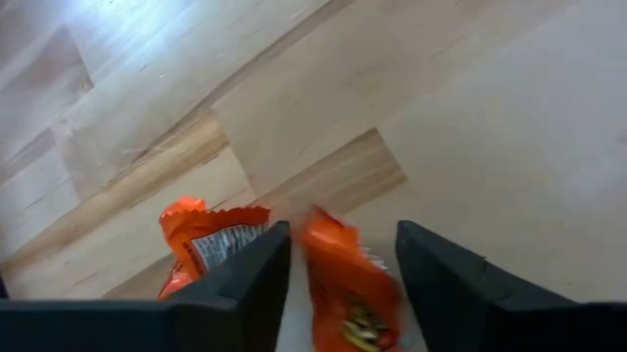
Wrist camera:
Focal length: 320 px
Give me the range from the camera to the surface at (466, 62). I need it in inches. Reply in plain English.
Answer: The surface at (466, 62) appears at a camera distance of 4.0 inches.
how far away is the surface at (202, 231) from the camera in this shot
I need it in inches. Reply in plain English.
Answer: The estimated depth of the surface at (202, 231) from the camera is 3.9 inches.
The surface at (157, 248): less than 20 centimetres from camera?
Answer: Yep.
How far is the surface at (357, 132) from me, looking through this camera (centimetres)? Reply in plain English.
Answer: Relative to the camera, the surface at (357, 132) sits at a depth of 11.1 centimetres.
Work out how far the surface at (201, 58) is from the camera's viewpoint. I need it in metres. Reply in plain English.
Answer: From the lens, the surface at (201, 58) is about 0.129 metres away.
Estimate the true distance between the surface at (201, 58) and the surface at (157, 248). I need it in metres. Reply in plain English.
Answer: In the real scene, the surface at (201, 58) and the surface at (157, 248) are separated by 0.082 metres, point to point.
